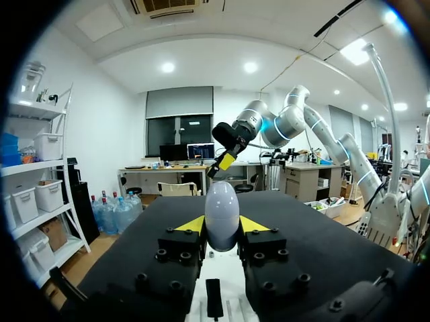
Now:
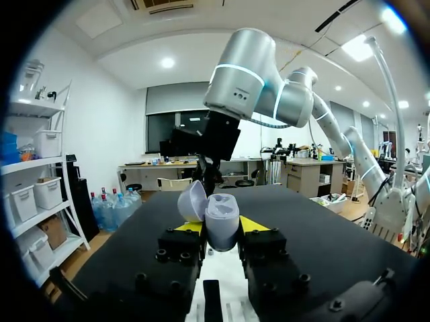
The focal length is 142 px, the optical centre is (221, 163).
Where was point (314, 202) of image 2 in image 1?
[311, 207]
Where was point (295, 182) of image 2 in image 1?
[294, 186]
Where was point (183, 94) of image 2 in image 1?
[183, 98]
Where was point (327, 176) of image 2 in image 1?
[326, 180]
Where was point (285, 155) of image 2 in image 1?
[284, 160]
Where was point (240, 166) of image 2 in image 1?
[240, 171]
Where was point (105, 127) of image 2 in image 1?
[106, 131]
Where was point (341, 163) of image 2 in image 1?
[340, 167]
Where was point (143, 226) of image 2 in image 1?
[147, 231]
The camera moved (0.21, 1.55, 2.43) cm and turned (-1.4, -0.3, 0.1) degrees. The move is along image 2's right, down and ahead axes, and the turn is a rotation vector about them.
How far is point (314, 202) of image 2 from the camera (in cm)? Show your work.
Same point in image 1: (311, 207)
Lens distortion: too large to triangulate
Estimated depth ~ 43.9 cm
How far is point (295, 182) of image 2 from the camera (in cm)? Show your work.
Same point in image 1: (294, 186)
Lens distortion: too large to triangulate
Estimated depth ~ 178.8 cm
